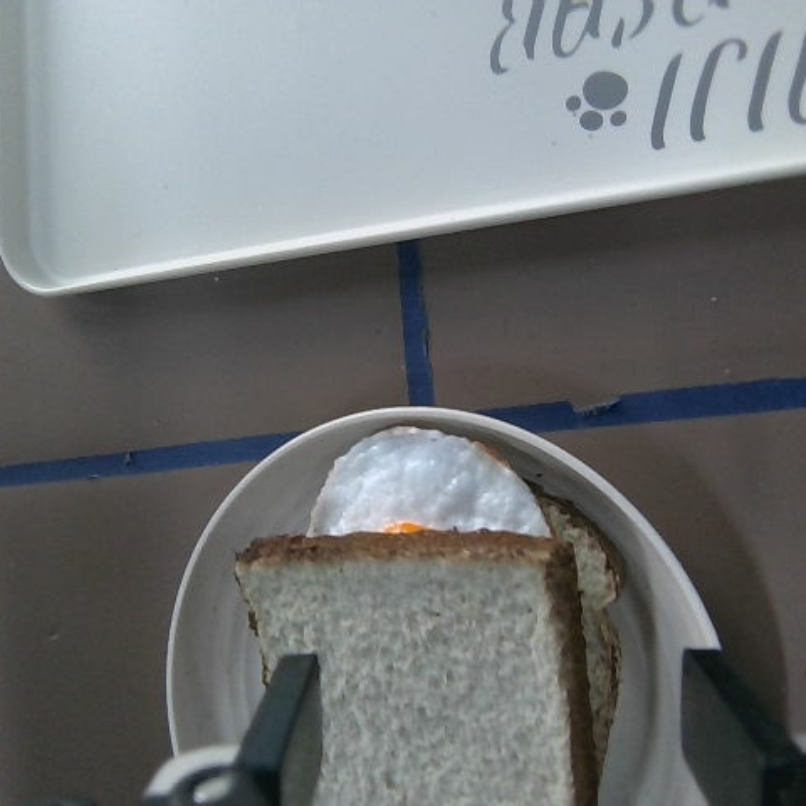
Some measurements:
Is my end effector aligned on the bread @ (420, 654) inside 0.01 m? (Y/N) N.
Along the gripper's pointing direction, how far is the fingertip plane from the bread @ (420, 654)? 6.8 cm.
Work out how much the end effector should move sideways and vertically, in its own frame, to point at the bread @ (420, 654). 1.8 cm to the left, then 2.2 cm down.
